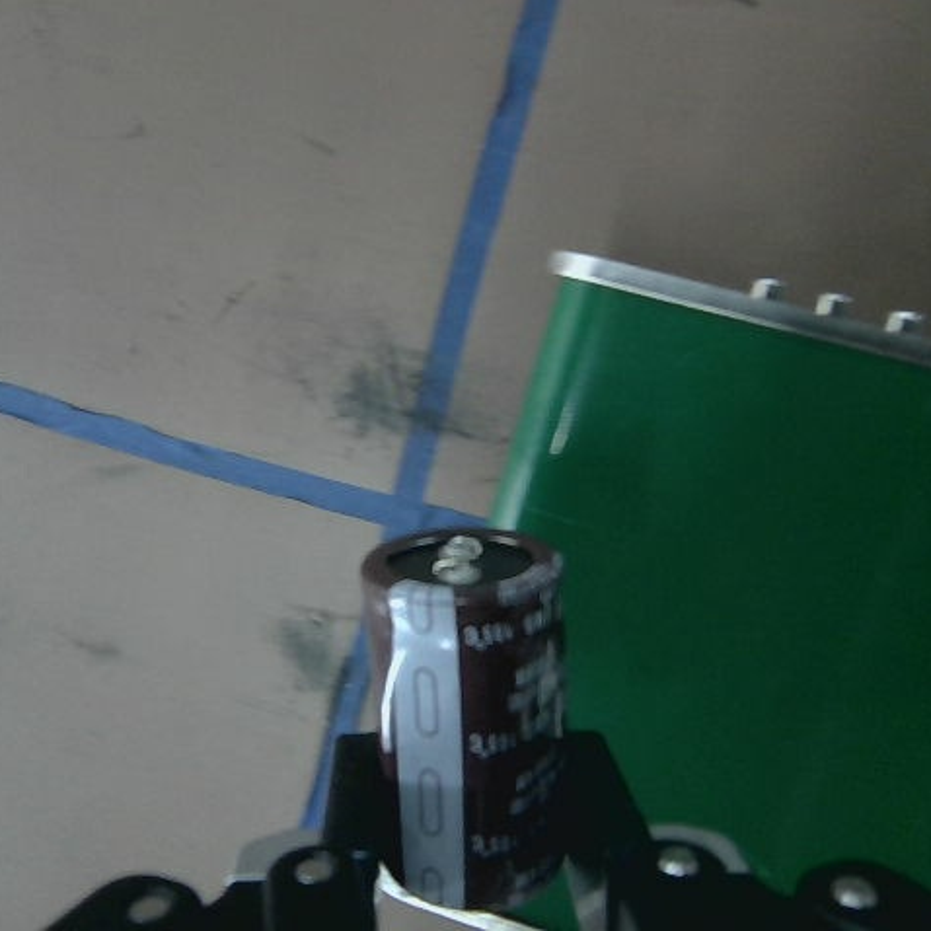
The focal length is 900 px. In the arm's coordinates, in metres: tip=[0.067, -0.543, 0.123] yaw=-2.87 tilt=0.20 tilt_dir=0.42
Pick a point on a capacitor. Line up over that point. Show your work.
Capacitor: at (462, 604)
Going straight down, the gripper lands at: (466, 790)
Gap right in the image ≈ 0.003 m
Gap up in the image ≈ 0.045 m
Image right, in the arm's axes = (cos(yaw), sin(yaw)) = (cos(-2.87), sin(-2.87)) = (-0.963, -0.268)
Image up, in the arm's axes = (-sin(yaw), cos(yaw)) = (0.268, -0.963)
Move = gap right · image right + gap up · image up = 0.003 · (-0.963, -0.268) + 0.045 · (0.268, -0.963) = (0.009, -0.044) m
Goal = tip + move = (0.067, -0.543) + (0.009, -0.044) = (0.076, -0.587) m
Distance to move = √(0.009² + (-0.044)²) = 0.045 m
Lined up already (within 0.02 m)? 0.045 ≥ 0.02, so no
